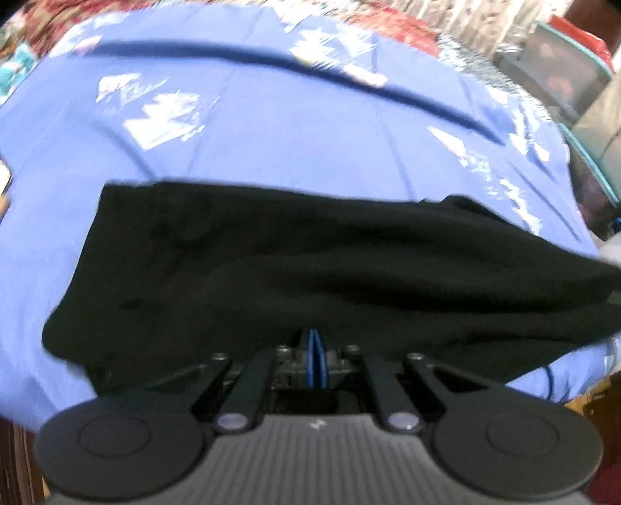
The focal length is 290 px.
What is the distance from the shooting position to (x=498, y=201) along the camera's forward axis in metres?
0.406

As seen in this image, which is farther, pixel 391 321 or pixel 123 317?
pixel 391 321

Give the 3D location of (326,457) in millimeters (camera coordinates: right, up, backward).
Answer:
(2, -39, -49)

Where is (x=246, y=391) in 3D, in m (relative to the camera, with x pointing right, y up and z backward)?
(-0.019, -0.034, -0.070)

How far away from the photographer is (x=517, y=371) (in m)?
0.212

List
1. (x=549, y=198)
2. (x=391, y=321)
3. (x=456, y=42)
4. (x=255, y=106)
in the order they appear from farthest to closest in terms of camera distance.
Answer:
(x=456, y=42) > (x=549, y=198) > (x=255, y=106) > (x=391, y=321)

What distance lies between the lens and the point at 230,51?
0.399 m

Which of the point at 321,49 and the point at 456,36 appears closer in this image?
the point at 321,49

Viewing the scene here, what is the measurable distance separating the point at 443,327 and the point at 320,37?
1.856ft

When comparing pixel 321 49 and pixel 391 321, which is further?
pixel 321 49

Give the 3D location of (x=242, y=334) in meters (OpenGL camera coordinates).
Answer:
(-0.045, -0.041, -0.163)

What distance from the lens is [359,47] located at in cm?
46.2

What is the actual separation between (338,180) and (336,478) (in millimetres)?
299

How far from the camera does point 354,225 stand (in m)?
0.213

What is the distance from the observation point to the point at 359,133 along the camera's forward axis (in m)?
0.381

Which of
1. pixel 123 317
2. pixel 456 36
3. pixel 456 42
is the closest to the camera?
pixel 123 317

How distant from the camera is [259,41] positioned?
0.407 meters

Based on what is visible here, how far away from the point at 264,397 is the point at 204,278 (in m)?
0.129

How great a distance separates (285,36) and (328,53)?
0.093 m

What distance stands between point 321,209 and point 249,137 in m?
0.164

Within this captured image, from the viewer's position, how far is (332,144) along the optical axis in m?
0.346

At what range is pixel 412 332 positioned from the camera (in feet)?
0.615

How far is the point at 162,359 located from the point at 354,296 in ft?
0.414
